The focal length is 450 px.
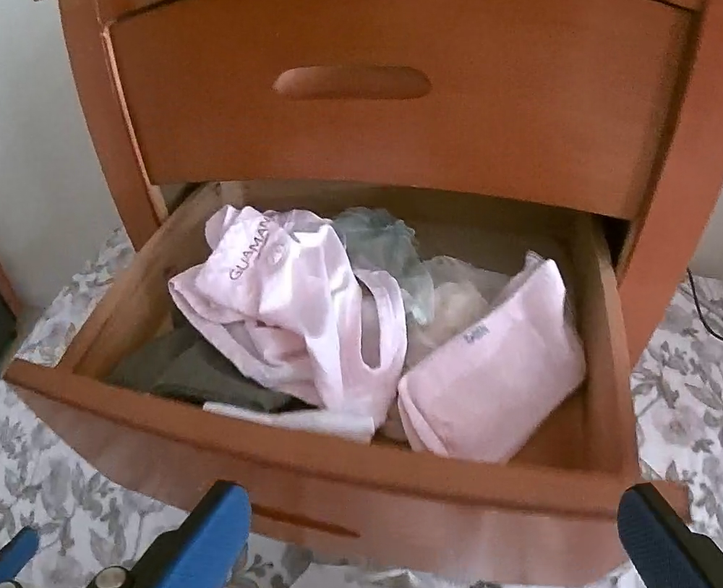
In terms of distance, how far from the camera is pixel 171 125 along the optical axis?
0.306 metres

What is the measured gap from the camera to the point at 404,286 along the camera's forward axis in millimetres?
303

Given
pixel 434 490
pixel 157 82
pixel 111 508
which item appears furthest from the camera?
pixel 111 508

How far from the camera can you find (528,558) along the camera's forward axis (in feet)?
0.594

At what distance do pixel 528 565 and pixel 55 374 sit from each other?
0.283 meters

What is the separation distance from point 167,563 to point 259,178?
294mm

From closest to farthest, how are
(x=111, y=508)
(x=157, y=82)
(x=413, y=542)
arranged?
(x=413, y=542)
(x=157, y=82)
(x=111, y=508)

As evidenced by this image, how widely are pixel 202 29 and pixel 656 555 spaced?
344 mm

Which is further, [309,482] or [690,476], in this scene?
[690,476]

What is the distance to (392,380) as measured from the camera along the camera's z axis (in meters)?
0.265

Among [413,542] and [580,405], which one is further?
[580,405]

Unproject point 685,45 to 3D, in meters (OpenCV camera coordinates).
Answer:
(0.170, -0.148, 0.171)

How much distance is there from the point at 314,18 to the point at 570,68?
0.152 meters

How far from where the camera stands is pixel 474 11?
0.676ft

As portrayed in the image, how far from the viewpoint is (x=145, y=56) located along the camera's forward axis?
26.7 centimetres

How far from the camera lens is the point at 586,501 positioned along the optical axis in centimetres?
13.2

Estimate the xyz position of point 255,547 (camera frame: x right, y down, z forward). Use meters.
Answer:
(-0.112, 0.240, 0.374)

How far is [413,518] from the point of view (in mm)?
165

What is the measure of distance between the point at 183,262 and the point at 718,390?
64.5cm

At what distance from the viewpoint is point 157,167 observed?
0.337 m

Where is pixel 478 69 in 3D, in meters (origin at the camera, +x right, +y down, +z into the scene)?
(0.062, -0.133, 0.230)

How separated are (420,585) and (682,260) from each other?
341 millimetres
